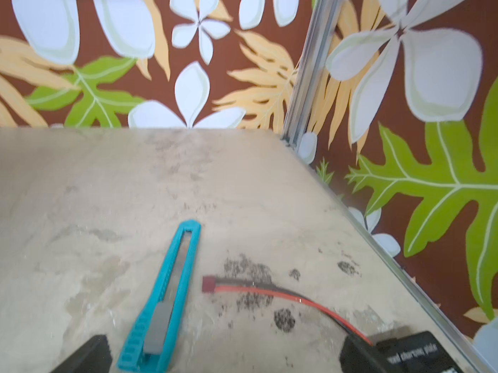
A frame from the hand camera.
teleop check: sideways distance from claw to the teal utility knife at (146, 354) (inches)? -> left 2.1
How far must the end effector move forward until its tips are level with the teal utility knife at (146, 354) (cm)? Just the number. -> 4.3
